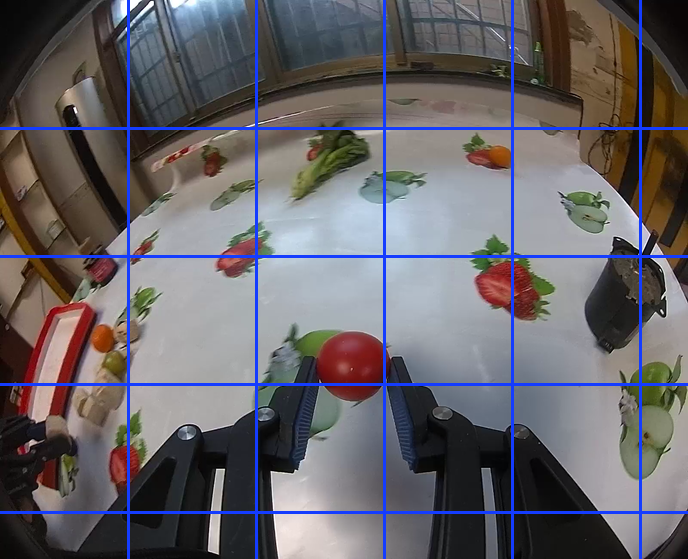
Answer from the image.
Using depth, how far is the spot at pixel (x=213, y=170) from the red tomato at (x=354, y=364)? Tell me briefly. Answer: Around 57.5 centimeters, point to point.
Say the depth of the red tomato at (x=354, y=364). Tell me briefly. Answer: That's 10.5 centimeters.
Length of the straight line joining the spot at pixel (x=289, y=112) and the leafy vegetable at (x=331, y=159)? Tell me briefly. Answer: I'd say 99.5 centimeters.
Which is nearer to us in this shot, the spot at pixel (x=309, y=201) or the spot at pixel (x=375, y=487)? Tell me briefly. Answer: The spot at pixel (x=375, y=487), I think.
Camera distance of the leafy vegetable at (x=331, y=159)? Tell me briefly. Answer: Around 34.8 centimeters.
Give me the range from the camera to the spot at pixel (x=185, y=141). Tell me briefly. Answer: Roughly 122.7 centimeters from the viewpoint.
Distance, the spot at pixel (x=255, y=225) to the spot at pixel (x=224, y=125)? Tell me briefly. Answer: Best guess: 131.4 centimeters.
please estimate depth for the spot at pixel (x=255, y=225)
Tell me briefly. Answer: Estimated at 31.0 centimeters.
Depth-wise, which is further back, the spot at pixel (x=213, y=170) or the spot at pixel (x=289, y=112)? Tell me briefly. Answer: The spot at pixel (x=289, y=112) sits farther back.
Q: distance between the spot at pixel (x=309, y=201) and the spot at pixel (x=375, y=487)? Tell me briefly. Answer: Straight line: 30.8 centimeters.
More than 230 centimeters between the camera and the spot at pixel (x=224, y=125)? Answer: No.
